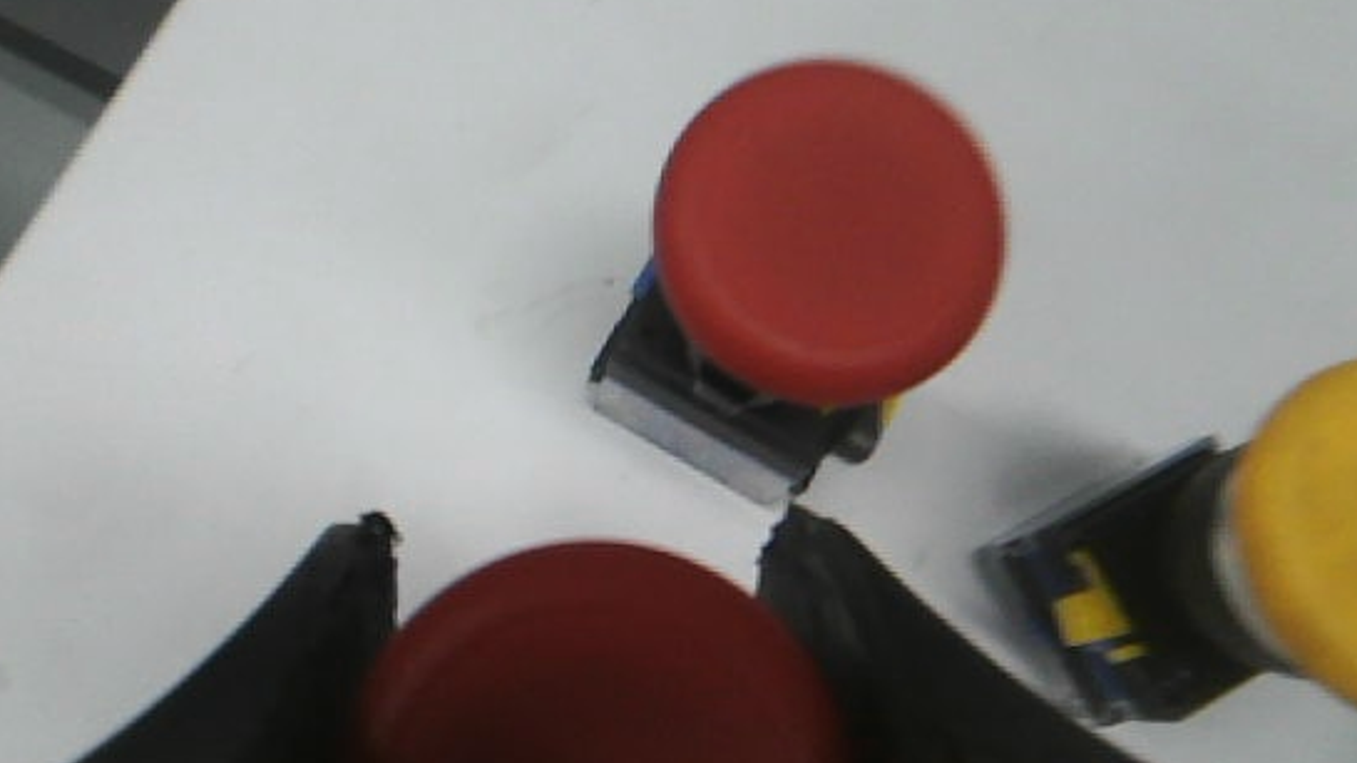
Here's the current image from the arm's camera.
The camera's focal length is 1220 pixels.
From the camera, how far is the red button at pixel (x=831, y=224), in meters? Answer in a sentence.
The range from the camera to the red button at pixel (x=831, y=224) is 0.131 meters.
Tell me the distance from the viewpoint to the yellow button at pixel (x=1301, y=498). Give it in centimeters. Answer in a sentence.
The camera sees the yellow button at pixel (x=1301, y=498) at a depth of 12.6 centimeters.
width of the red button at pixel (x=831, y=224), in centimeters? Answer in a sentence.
The real-world width of the red button at pixel (x=831, y=224) is close to 3.8 centimeters.
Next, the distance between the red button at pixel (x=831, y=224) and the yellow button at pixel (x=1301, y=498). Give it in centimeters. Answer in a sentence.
The red button at pixel (x=831, y=224) and the yellow button at pixel (x=1301, y=498) are 5.5 centimeters apart.
